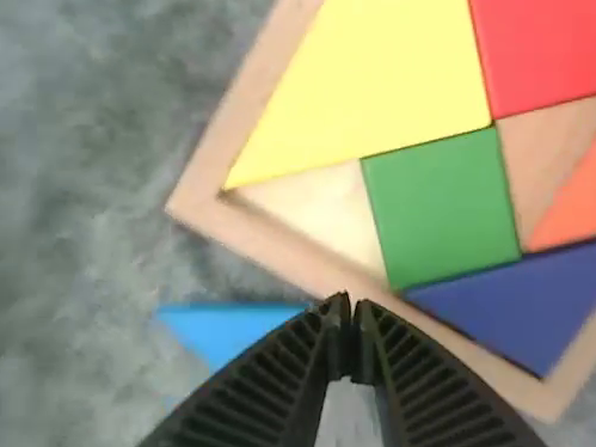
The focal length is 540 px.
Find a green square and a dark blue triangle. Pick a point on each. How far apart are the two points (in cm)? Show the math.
Green square: at (437, 194), depth ≈ 14.8 cm
Dark blue triangle: at (522, 308), depth ≈ 15.4 cm
Difference across the image ≈ 4.1 cm
Depth difference = 15.4 − 14.8 = 0.6 cm
Straight-line distance = √(difference across the image² + depth difference²) = √(4.1² + 0.6²) = 4.1 cm
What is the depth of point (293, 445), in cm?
8.9
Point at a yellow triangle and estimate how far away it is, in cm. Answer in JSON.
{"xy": [382, 75], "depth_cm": 14.0}
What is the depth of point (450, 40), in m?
0.140
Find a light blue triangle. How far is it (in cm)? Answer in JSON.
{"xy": [215, 331], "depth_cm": 14.8}
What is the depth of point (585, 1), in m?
0.142
